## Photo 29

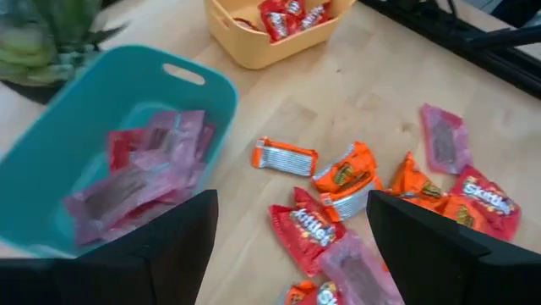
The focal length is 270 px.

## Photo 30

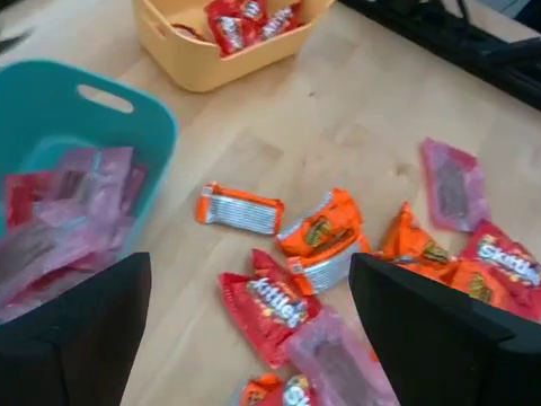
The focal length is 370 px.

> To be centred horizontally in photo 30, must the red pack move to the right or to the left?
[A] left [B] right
A
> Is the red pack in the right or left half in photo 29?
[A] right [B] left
A
